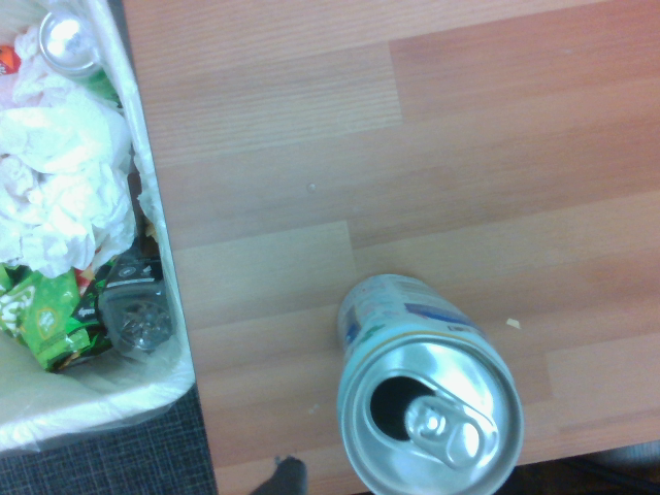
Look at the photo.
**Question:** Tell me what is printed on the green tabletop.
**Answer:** The tabletop isn't green; it is a reddish-brown wood pattern, and there is no visible print on it.

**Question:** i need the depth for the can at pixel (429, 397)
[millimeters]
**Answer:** 189mm.

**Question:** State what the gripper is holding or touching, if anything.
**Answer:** The gripper does not appear to be holding anything; only a dark shape, possibly its fingertip, shows at the bottom edge.

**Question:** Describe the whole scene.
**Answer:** A wooden surface with a plank pattern fills most of the view, with an opened drink can standing near its lower edge. On the left is a bin with a pale liner, holding crumpled white material, green packaging, a clear plastic item and other rubbish. Dark woven flooring shows below the bin.

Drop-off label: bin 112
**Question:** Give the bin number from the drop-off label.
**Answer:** Bin 112

